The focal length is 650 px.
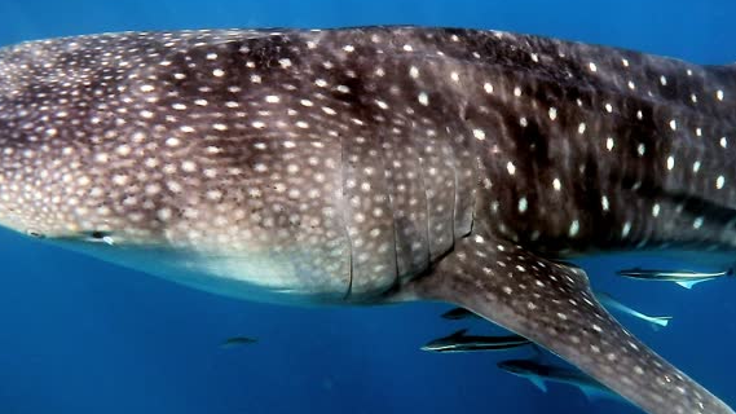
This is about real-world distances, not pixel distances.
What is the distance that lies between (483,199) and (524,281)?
21.2 inches

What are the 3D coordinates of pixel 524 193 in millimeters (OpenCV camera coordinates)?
(930, -80, 3815)

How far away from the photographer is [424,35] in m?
4.03

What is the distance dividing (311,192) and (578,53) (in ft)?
7.39

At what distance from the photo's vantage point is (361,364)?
17384 millimetres

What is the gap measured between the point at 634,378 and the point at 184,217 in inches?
89.0

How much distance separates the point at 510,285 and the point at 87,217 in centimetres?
210

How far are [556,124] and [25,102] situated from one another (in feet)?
9.69

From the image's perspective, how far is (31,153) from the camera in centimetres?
299

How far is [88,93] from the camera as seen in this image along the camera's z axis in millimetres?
3319

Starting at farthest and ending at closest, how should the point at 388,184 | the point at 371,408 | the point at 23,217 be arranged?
1. the point at 371,408
2. the point at 388,184
3. the point at 23,217

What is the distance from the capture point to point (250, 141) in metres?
3.24

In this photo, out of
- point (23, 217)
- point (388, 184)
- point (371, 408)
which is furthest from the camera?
point (371, 408)

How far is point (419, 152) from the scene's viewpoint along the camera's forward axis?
140 inches

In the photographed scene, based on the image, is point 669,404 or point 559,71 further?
point 559,71

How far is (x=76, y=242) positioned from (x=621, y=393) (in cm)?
260

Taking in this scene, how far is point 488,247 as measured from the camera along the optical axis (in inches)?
144

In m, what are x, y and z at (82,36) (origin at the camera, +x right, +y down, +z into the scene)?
(-1.82, -1.09, 4.20)

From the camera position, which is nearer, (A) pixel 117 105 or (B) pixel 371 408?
(A) pixel 117 105

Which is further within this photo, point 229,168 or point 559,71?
point 559,71

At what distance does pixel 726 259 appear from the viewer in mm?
5184

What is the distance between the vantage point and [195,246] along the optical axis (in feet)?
10.1

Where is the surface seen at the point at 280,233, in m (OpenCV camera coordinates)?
(-0.43, 0.13, 3.18)
